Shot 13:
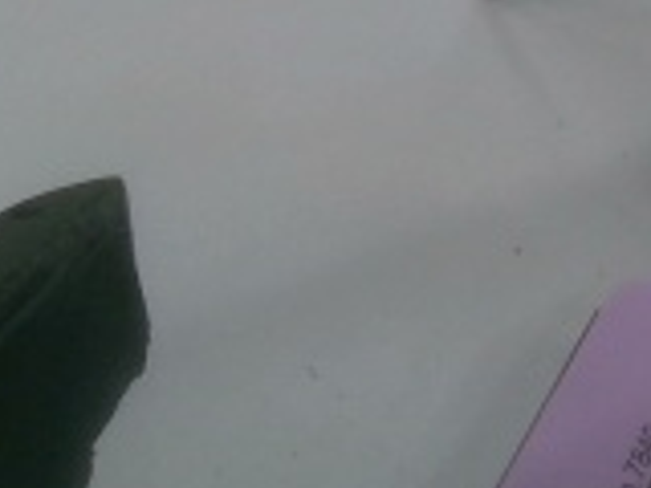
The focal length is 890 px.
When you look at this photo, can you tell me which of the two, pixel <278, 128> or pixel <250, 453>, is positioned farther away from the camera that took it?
pixel <278, 128>
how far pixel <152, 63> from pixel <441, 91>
about 9.0 centimetres
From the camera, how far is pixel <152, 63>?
about 27.9 centimetres
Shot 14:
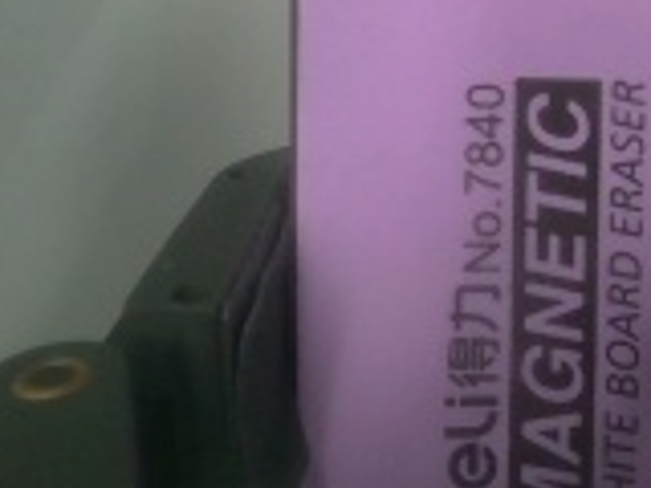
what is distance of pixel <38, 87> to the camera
about 19.6 centimetres
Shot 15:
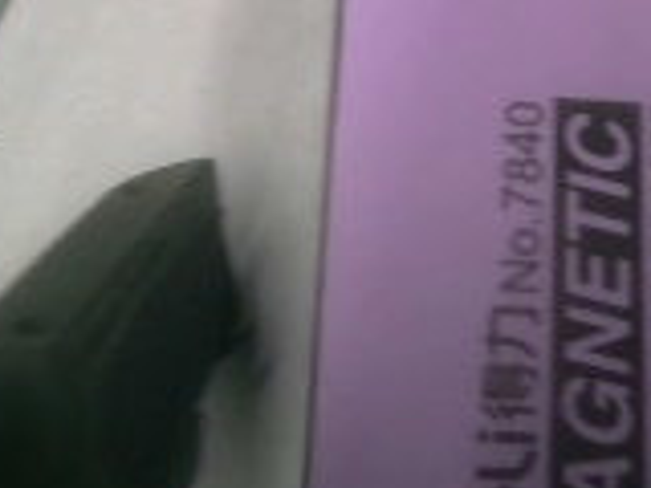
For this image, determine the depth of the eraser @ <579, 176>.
about 8.3 centimetres
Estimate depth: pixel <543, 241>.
about 8.2 centimetres
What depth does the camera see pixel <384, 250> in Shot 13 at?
about 22.3 centimetres
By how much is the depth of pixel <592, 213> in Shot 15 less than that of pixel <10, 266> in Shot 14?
10.5 centimetres
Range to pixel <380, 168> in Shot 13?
about 24.4 centimetres
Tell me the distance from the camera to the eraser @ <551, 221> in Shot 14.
about 7.7 centimetres
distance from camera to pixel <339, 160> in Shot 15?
about 8.2 centimetres
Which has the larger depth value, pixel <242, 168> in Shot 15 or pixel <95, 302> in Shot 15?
pixel <242, 168> in Shot 15
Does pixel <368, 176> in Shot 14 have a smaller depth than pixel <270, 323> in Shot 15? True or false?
true
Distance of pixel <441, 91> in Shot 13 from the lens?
about 26.6 centimetres
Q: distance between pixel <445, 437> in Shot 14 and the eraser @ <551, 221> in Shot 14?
about 2.1 centimetres
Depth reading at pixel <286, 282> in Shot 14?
about 8.1 centimetres
